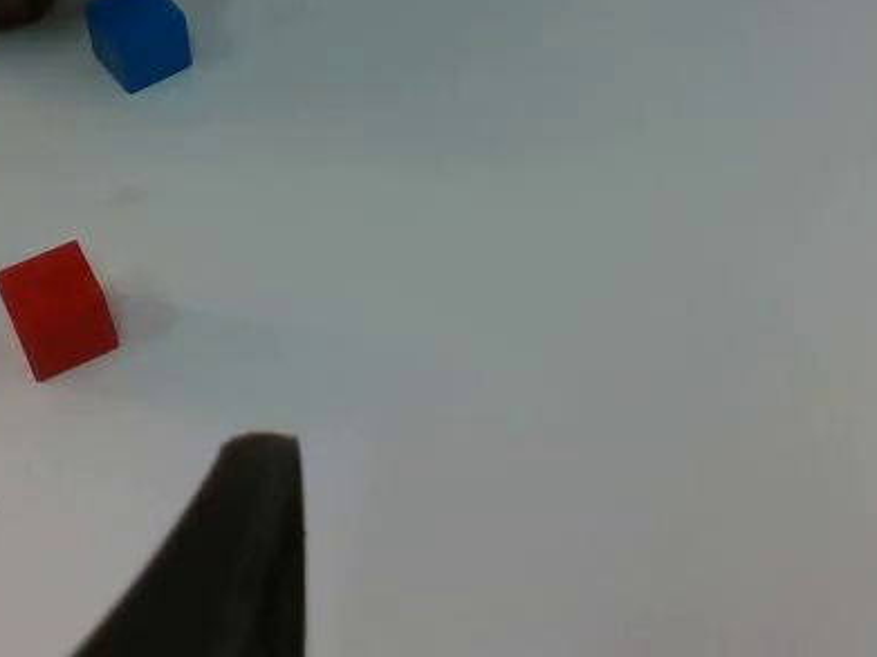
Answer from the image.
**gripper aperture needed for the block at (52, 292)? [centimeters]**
2.8 cm

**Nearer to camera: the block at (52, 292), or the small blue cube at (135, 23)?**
the block

